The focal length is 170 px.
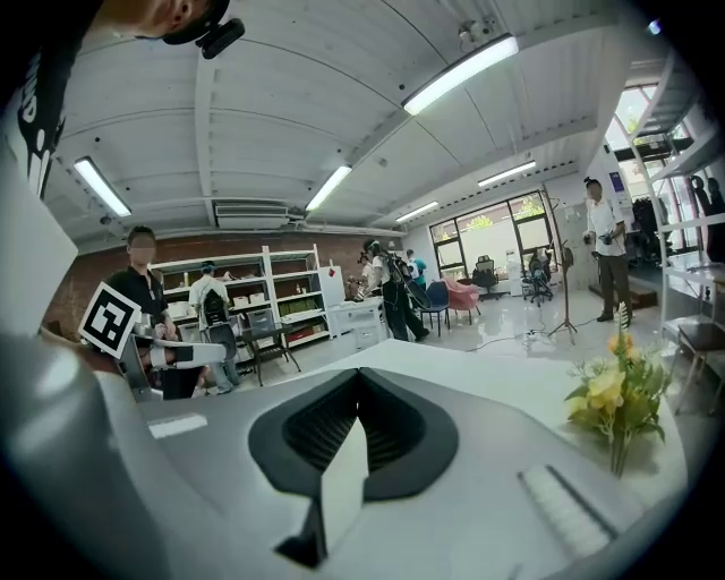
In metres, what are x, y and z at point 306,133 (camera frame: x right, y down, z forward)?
(-0.627, -1.779, 1.538)

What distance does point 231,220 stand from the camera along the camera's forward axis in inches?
94.50

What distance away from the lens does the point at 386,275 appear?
2194 mm

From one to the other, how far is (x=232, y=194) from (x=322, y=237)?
84.80 inches

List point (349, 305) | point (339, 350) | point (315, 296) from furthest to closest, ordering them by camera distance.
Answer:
1. point (315, 296)
2. point (339, 350)
3. point (349, 305)

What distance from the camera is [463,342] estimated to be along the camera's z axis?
1.96 metres

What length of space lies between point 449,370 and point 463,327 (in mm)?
2516

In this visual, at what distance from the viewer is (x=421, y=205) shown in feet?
12.58

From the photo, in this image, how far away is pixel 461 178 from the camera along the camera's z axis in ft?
8.92

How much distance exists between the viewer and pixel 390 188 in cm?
316.2

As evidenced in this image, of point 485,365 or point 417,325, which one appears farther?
point 417,325

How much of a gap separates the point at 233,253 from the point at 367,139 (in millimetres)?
2968

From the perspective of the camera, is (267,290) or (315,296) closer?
(267,290)

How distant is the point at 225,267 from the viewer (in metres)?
2.59

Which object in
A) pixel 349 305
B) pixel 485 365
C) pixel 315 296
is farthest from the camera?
pixel 315 296

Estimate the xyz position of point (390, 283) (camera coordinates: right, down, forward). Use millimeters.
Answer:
(383, -41, 2203)

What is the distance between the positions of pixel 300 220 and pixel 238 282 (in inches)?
69.98

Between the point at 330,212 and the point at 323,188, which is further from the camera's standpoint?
the point at 330,212

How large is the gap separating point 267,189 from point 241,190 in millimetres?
420

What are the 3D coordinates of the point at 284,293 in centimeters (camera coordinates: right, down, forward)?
(-148.1, 13.9, 318.5)

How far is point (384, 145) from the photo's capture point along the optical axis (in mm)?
1968

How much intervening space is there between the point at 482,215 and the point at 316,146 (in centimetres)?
403.9

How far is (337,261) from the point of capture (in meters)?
4.12
